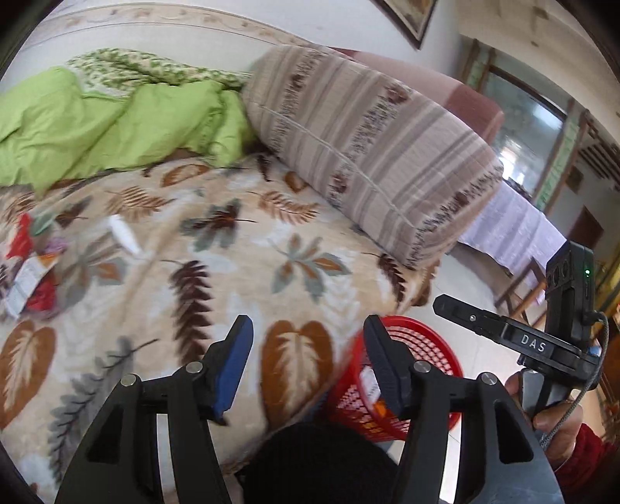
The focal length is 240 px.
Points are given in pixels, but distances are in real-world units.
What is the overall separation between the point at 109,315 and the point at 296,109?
0.623 m

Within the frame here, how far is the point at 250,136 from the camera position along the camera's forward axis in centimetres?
70.2

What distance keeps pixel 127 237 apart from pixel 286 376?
0.308 metres

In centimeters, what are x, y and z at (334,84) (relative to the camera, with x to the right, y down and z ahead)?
(6.3, -42.6, 47.1)

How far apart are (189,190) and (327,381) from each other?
47.6 centimetres

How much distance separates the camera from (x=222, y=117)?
63.6 cm

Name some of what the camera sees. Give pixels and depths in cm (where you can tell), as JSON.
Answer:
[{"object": "leaf-print blanket", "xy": [240, 279], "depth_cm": 33.2}, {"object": "small white scrap", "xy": [124, 233], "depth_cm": 29.1}, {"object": "red mesh basket", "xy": [422, 340]}]

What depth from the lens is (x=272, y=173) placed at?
68.9 cm

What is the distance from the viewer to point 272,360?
25.7 cm

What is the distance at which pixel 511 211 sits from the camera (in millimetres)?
1244

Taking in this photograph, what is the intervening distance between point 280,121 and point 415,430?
718mm

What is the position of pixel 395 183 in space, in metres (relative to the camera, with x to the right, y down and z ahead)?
(0.173, -0.149, 0.441)

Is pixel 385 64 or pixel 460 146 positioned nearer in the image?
pixel 460 146

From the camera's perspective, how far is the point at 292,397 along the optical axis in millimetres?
242

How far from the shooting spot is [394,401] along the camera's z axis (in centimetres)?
6.8

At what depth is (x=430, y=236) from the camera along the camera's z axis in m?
0.409

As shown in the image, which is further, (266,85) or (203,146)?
(203,146)

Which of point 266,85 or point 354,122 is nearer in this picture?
point 354,122
